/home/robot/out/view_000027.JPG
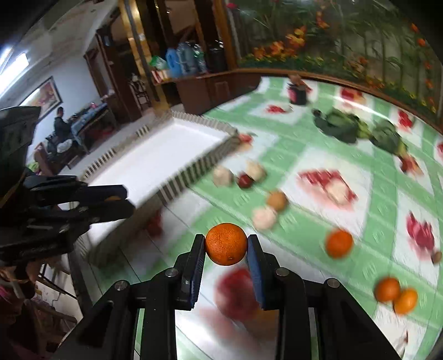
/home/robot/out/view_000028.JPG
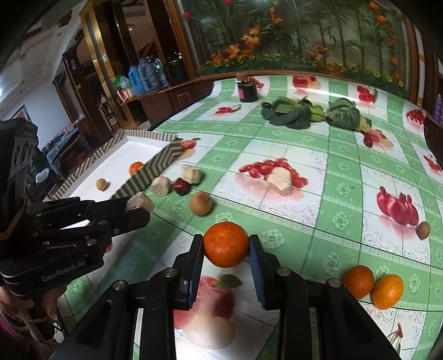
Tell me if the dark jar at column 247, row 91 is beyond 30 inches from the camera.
No.
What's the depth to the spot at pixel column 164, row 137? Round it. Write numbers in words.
Twelve inches.
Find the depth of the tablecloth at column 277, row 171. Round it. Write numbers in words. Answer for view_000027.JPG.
Ten inches.
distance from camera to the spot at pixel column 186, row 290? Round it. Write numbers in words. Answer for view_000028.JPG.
Three inches.
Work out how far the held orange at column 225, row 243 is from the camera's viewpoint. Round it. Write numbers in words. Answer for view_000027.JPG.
Four inches.
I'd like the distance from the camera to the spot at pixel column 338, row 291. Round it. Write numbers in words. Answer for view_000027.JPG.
Two inches.
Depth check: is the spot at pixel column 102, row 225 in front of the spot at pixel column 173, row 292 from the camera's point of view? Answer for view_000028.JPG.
No.
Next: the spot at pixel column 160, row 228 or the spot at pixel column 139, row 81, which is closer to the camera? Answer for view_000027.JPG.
The spot at pixel column 160, row 228.
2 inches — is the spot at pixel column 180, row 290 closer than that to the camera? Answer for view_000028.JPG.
No.
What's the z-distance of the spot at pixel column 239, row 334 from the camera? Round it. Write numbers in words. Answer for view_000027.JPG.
Five inches.
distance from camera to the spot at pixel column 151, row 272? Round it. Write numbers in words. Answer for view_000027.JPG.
Seven inches.
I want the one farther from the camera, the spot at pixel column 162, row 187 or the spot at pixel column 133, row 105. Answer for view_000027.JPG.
The spot at pixel column 133, row 105.
